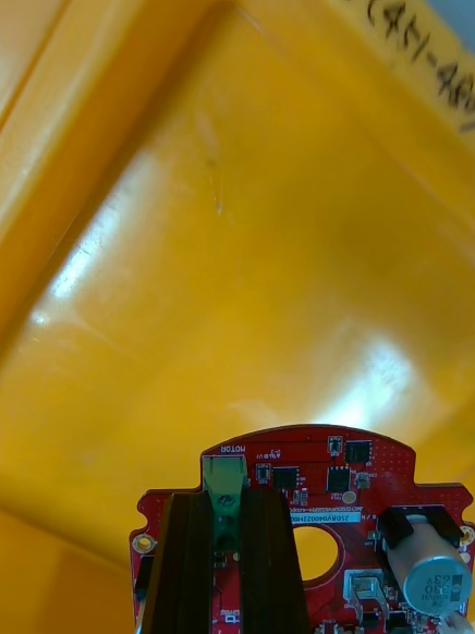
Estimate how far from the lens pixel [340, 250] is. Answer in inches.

Depth: 7.9 inches.

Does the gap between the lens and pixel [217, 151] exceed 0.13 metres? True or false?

True

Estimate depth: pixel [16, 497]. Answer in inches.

10.4 inches, roughly.

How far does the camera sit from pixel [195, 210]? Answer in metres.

Looks like 0.192 metres.

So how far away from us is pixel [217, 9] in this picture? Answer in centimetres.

15.8 centimetres, roughly.

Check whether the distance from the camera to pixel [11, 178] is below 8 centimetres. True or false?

False

